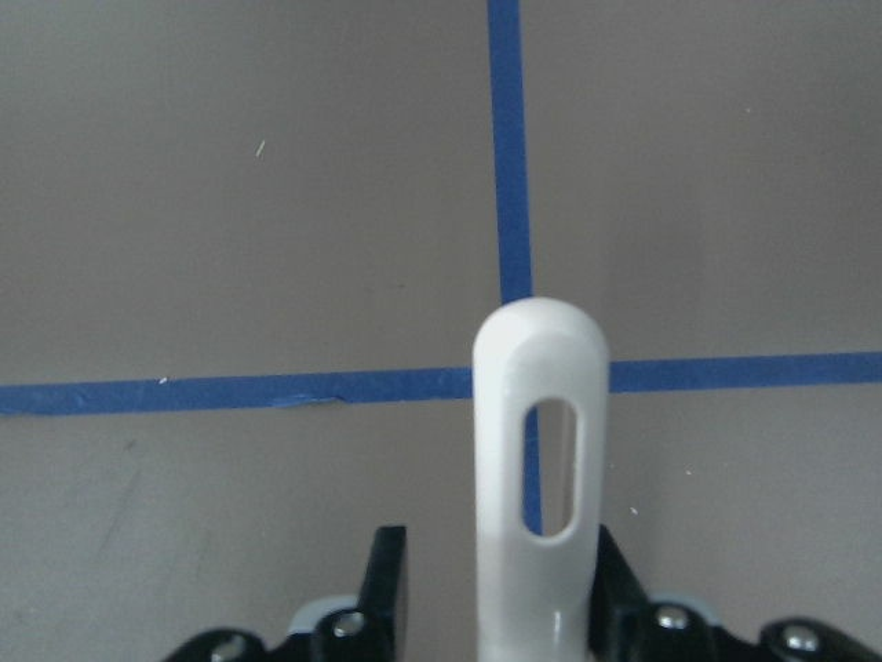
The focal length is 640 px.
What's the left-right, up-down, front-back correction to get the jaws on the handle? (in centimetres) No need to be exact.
1 right, 5 up, 1 forward
